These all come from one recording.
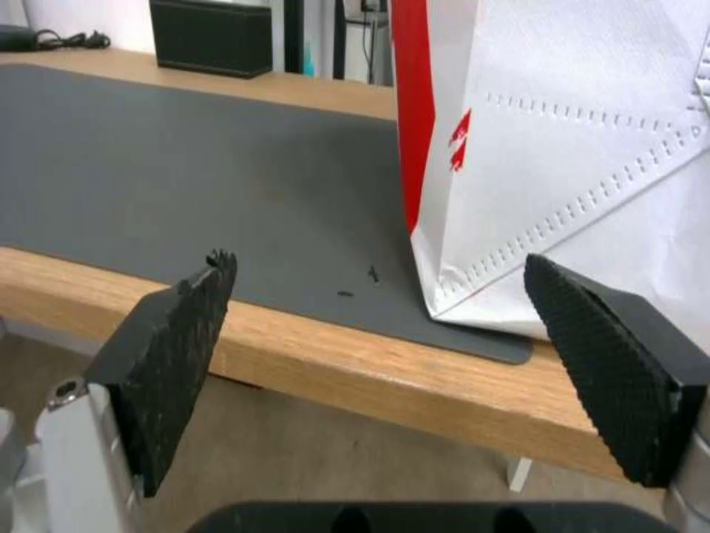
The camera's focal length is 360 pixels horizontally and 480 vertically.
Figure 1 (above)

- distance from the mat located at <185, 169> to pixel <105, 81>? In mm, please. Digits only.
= 368
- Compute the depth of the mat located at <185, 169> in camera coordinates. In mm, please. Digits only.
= 390
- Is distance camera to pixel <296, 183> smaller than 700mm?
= yes
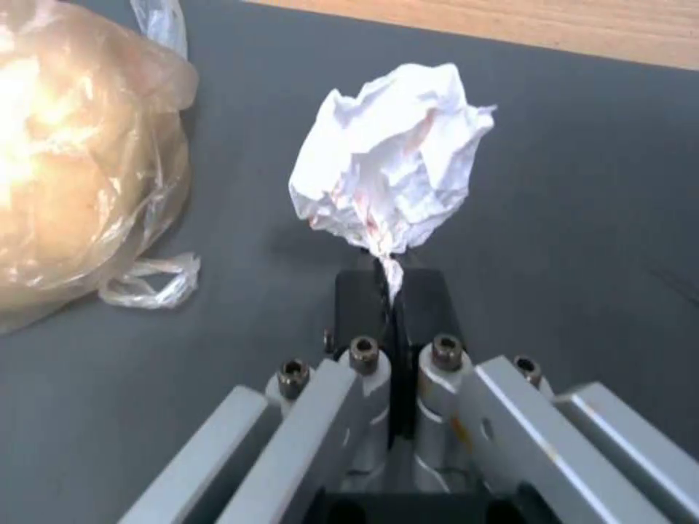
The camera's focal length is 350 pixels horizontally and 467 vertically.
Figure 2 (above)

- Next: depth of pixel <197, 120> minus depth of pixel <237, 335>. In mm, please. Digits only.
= 43
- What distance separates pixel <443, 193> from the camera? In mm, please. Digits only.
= 115
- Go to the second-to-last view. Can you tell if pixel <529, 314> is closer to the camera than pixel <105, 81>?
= yes
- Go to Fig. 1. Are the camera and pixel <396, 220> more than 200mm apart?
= yes
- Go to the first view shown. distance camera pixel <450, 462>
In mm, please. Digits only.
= 1126
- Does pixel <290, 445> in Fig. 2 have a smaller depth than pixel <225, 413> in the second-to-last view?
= yes
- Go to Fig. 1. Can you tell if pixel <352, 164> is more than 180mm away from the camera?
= yes
